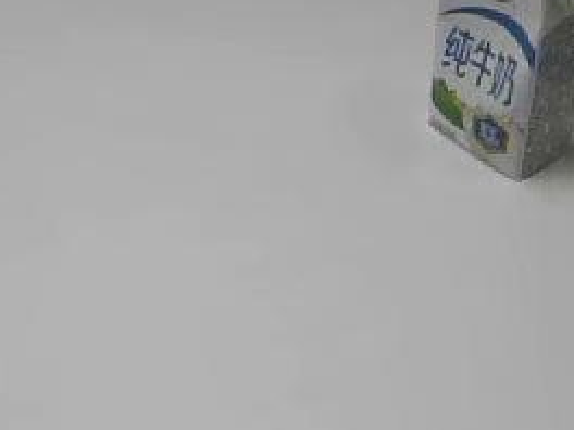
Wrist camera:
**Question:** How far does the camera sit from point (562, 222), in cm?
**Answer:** 50.6 cm.

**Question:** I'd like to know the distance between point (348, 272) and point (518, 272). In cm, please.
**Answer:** 7.6 cm.

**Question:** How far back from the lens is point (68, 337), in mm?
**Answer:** 464 mm.

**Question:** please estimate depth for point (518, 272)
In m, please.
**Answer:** 0.483 m.

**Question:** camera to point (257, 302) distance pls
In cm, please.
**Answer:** 47.5 cm.

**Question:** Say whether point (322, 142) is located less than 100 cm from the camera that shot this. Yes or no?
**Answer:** Yes.

